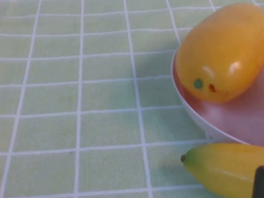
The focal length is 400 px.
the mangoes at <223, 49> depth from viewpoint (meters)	0.270
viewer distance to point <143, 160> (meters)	0.275
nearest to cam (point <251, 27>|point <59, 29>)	point <251, 27>
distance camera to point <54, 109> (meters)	0.318
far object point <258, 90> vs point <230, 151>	point <258, 90>
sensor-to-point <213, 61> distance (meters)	0.268
